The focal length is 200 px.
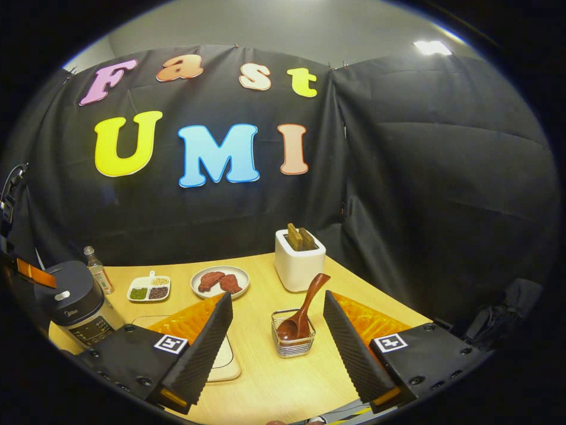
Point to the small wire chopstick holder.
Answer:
(293,346)

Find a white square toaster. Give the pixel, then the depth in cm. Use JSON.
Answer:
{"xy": [300, 264], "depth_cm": 51.3}

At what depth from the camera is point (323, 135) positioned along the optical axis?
1009 mm

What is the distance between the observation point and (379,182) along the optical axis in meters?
0.93

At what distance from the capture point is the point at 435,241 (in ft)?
2.21

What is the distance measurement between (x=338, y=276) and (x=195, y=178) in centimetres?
70.9

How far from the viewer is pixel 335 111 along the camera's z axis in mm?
1033

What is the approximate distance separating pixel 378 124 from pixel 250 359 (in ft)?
3.99

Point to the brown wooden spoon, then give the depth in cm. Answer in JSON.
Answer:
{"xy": [304, 310], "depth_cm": 32.9}

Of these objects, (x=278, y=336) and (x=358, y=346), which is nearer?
(x=358, y=346)

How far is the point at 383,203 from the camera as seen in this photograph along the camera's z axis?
3.018 feet

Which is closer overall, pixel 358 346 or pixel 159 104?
pixel 358 346

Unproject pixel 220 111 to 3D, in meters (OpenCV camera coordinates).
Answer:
(-0.280, -0.522, 0.716)

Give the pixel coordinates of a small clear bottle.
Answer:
(99, 274)

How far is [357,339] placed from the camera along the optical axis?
71mm

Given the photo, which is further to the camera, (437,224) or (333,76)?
(333,76)

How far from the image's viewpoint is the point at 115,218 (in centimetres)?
57.1

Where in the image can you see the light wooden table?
[276,383]

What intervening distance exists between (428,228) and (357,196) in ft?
1.56

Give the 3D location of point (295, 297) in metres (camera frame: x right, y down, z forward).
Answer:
(0.039, 0.286, 0.517)

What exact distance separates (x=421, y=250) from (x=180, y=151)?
1.22m

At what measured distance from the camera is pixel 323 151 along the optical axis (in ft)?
3.35
